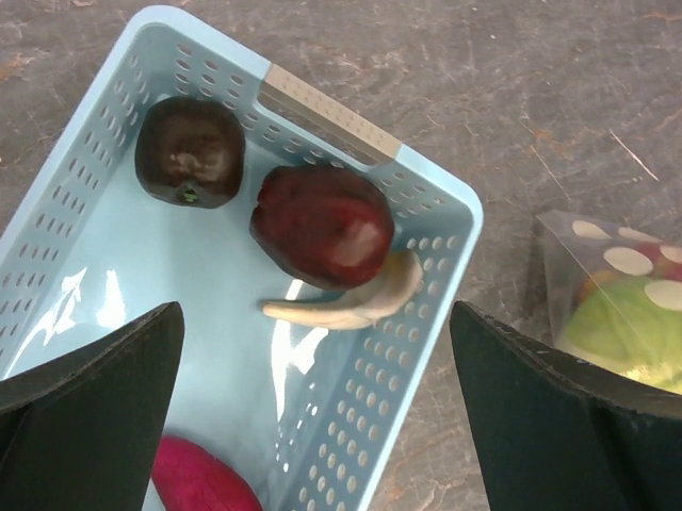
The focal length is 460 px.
Prompt: What forward distance along the tool axis separates the fingertips from the dark maroon fruit at pixel (x=191, y=143)?
Response: Around 0.122 metres

Prompt: For alignment with the dark maroon fruit at pixel (x=191, y=143), would you move the gripper left or right?
Response: Left

